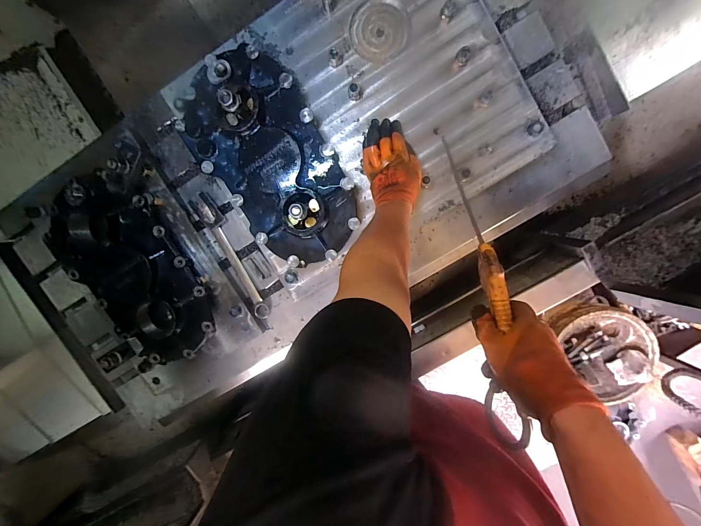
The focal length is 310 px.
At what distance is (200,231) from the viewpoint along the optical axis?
0.656 metres

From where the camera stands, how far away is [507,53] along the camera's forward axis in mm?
582

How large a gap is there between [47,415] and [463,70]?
1385 mm

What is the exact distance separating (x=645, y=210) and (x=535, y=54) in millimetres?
471

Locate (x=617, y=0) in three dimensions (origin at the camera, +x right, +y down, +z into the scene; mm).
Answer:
(574, -564, 673)

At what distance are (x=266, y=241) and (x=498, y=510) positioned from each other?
0.512 m

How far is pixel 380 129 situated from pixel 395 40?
185mm

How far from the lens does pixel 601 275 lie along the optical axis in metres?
0.648

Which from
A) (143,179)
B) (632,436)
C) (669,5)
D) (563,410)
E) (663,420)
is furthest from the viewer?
(663,420)

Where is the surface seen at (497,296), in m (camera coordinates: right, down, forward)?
(0.174, 0.040, 0.370)

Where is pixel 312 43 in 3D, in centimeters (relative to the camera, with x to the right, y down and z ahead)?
(-7.2, -41.8, 59.6)

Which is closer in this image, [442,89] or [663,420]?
[442,89]

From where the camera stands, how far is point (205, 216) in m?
0.657

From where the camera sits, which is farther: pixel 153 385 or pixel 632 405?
pixel 632 405

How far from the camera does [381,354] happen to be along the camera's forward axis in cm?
25.1

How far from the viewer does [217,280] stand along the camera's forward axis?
2.180 feet

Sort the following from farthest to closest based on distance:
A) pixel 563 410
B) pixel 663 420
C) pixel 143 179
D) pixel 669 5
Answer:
pixel 663 420, pixel 669 5, pixel 143 179, pixel 563 410

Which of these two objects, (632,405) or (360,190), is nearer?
(360,190)

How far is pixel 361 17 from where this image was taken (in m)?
0.584

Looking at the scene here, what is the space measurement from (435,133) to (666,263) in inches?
22.32

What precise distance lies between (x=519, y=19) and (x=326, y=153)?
1.447 feet

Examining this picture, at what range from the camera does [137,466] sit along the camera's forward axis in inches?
37.64

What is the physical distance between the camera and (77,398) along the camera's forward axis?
0.890m
